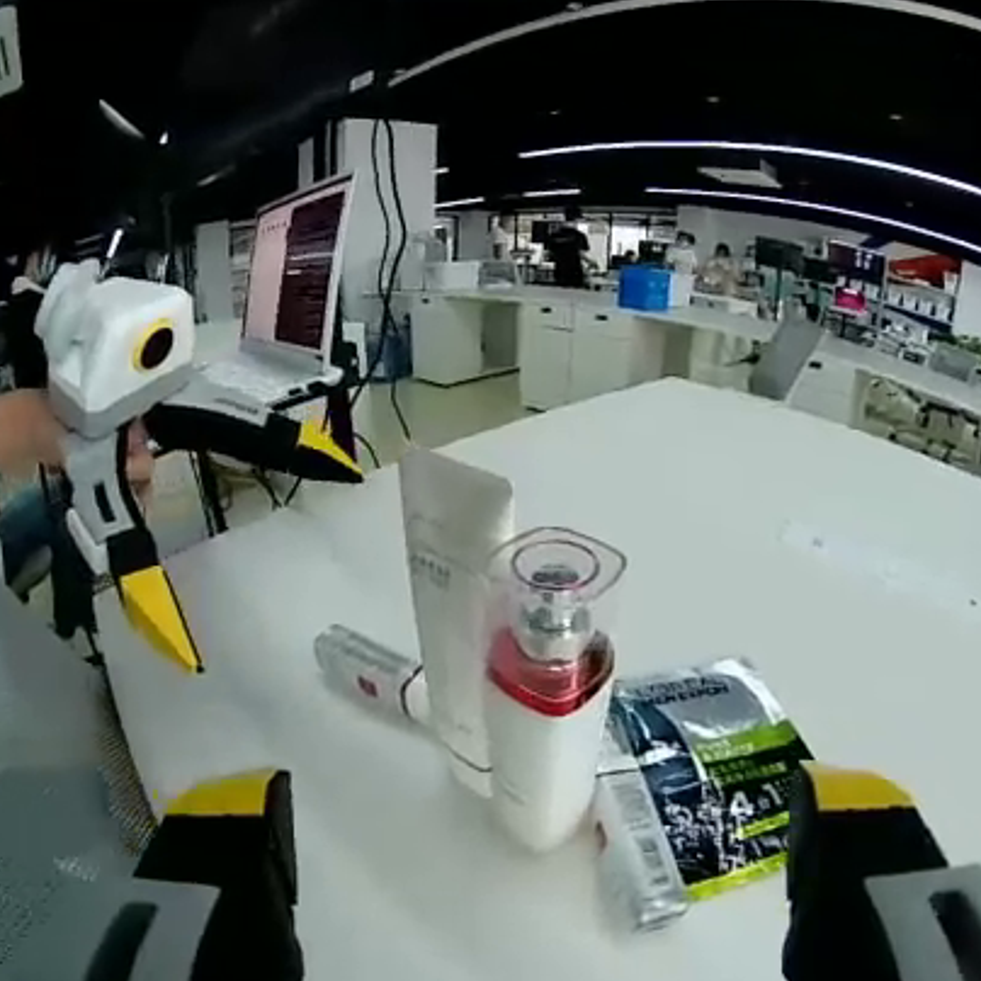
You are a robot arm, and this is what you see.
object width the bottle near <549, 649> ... 4.3 cm
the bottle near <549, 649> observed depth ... 16.1 cm
